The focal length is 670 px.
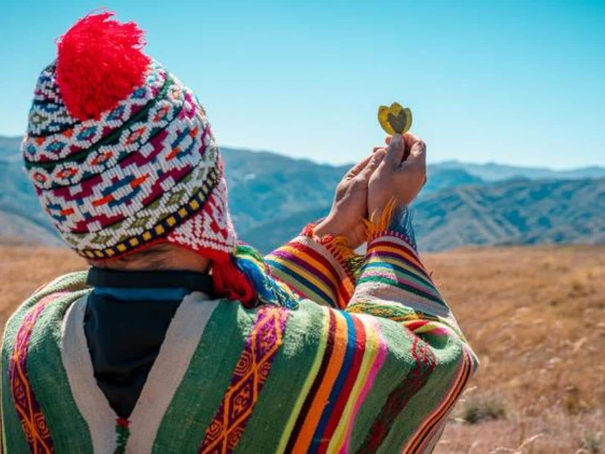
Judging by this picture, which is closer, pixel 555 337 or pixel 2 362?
pixel 2 362

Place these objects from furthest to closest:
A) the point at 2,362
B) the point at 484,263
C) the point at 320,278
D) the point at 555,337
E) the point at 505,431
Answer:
the point at 484,263 > the point at 555,337 > the point at 505,431 > the point at 320,278 > the point at 2,362

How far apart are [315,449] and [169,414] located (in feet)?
1.13

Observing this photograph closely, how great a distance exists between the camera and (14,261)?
3477 cm

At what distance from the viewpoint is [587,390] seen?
7.09 metres

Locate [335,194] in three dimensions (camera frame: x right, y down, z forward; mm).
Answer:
(125, -122, 2514)

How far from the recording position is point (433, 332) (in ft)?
5.75

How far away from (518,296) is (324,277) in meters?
18.3

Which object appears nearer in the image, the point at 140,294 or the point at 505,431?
the point at 140,294

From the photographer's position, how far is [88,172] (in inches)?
57.9

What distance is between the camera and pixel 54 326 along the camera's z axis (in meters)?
1.67

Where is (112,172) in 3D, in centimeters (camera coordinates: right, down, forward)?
(-41, -12, 146)

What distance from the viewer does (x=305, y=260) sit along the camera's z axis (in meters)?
2.25

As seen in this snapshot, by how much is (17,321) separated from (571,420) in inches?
171

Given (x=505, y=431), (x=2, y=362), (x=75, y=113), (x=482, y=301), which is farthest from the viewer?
(x=482, y=301)

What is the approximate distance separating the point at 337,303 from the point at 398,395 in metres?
0.63

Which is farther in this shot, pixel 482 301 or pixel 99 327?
pixel 482 301

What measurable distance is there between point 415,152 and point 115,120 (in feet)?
3.51

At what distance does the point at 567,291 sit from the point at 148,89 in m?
18.3

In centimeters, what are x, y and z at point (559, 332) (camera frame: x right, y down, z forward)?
(475, 195, 1235)

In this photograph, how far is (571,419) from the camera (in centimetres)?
503

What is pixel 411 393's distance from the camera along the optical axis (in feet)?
5.47

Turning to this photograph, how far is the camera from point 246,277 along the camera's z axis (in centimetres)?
168
